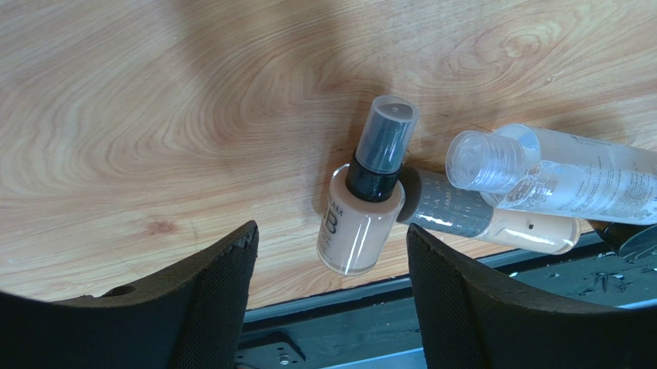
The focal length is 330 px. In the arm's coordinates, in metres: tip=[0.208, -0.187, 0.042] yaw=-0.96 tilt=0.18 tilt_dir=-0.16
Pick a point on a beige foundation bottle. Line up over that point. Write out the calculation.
Beige foundation bottle: at (359, 230)
Where the gripper would land: (329, 215)
Gap right in the picture ≈ 0.013 m
Gap up in the picture ≈ -0.002 m
Picture right, in the arm's axes = (cos(yaw), sin(yaw)) = (cos(-0.96), sin(-0.96)) = (0.574, -0.819)
Picture up, in the arm's axes = (-sin(yaw), cos(yaw)) = (0.819, 0.574)
Move = gap right * picture right + gap up * picture up = 0.013 * (0.574, -0.819) + (-0.002) * (0.819, 0.574) = (0.006, -0.012) m
Goal = tip + move = (0.208, -0.187) + (0.006, -0.012) = (0.214, -0.199) m
Length of the move = sqrt(0.006^2 + (-0.012)^2) = 0.013 m
Lined up to begin with (within 0.02 m)? 0.013 < 0.02, so yes
